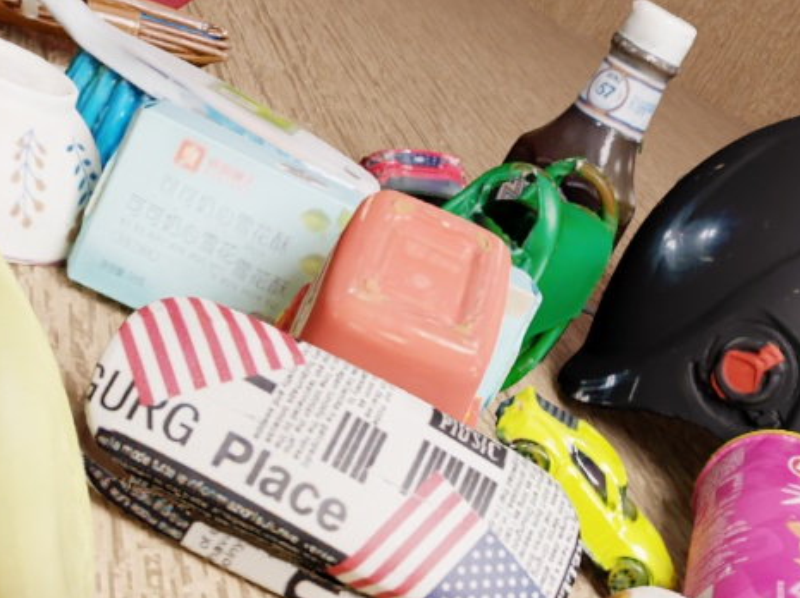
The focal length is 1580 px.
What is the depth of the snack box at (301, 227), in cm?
63.2
